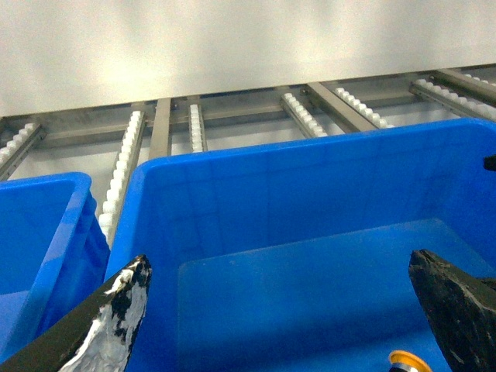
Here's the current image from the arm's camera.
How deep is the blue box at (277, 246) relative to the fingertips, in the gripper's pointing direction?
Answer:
265 mm in the pointing direction.
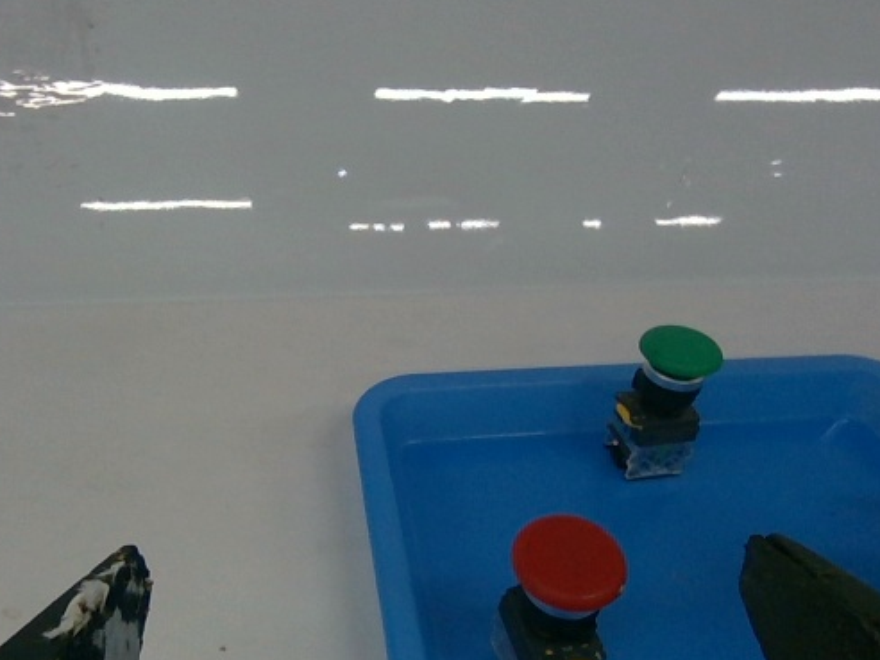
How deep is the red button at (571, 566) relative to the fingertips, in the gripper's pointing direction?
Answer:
103 mm in the pointing direction.
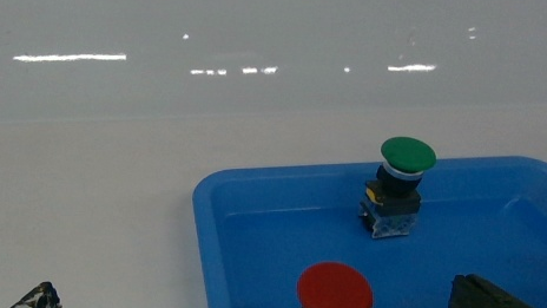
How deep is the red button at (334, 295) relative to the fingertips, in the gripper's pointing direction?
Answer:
103 mm in the pointing direction.
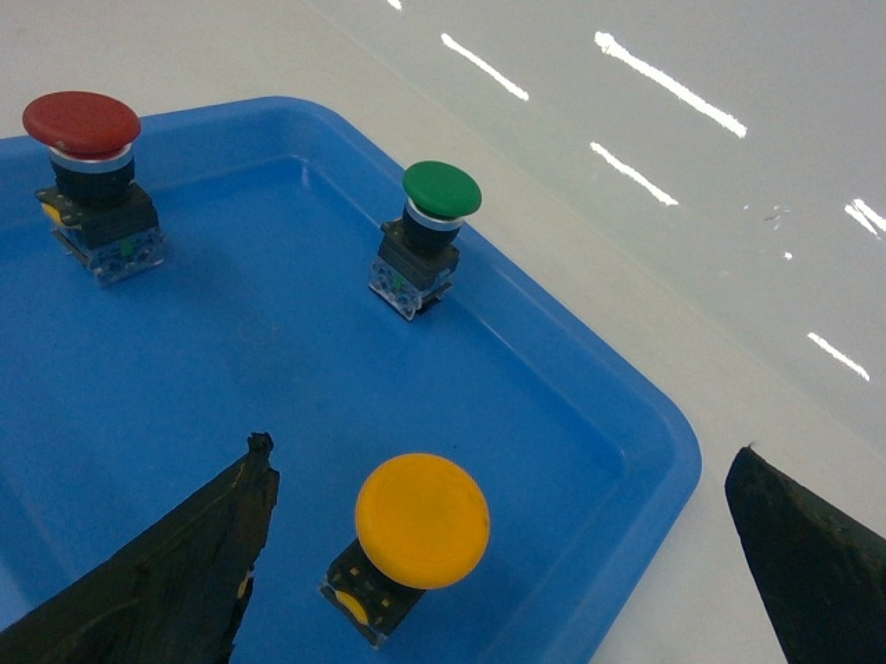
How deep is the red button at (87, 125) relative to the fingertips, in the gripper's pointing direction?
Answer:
144 mm in the pointing direction.
